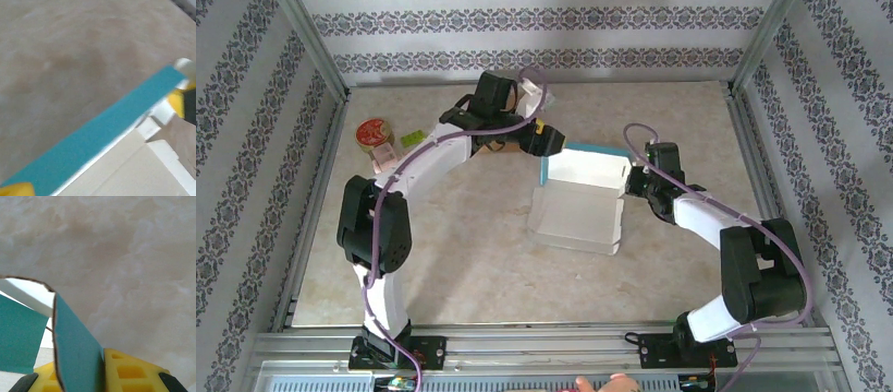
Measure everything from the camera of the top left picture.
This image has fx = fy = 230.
Operator: Is the teal back wall at <102, 138> nearer the camera than pixel <55, 180>, or is it the reverse?
Robot: pixel <55, 180>
Operator: Taking pixel <104, 62> as the closer one, how much farther is pixel <195, 28>, in m? Round it.
Robot: 0.14
Operator: How much more distant than pixel <106, 141> is pixel <113, 166>, in m? Round it.
Robot: 0.14
Operator: depth of pixel <6, 160>
(in m) Round it.
Robot: 0.27
Operator: How far back from the lens is pixel <174, 117>, in m? Round it.
Robot: 0.38
Operator: how far apart pixel <6, 160> and the teal back wall at <102, 138>
(in m) Round it.
Robot: 0.15
Operator: Any idea how far pixel <55, 180> is from pixel <104, 62>, in m? Round it.
Robot: 0.27
